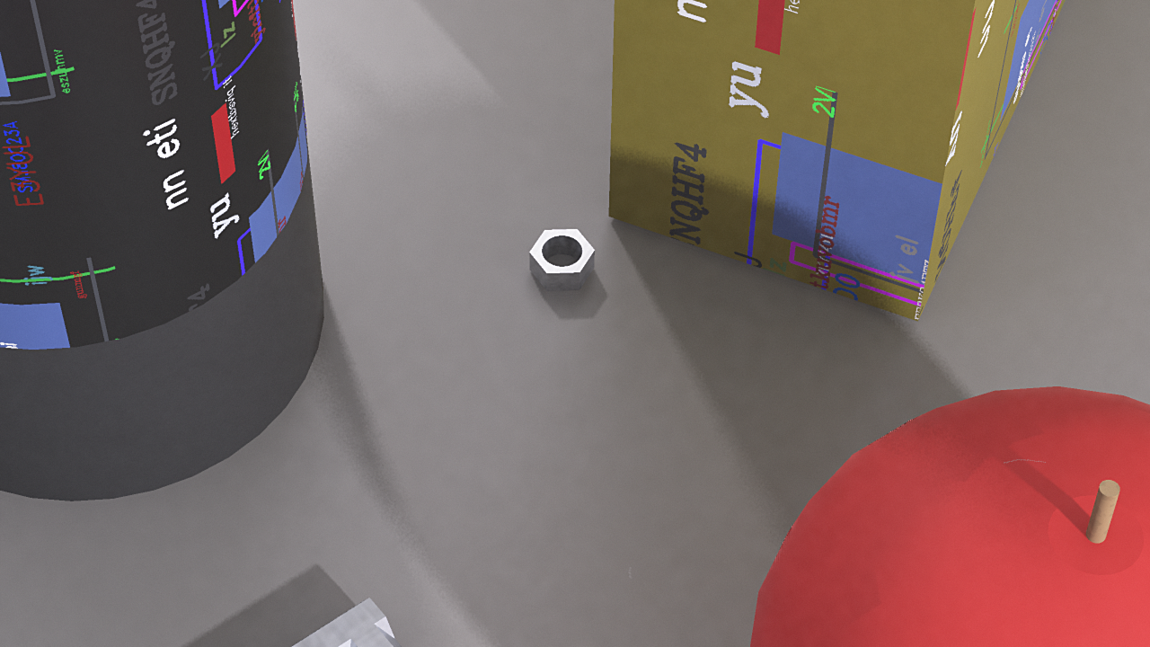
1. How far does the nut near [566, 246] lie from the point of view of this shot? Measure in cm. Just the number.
45.0
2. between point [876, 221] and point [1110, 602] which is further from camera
point [876, 221]
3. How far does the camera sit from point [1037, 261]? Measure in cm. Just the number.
45.2
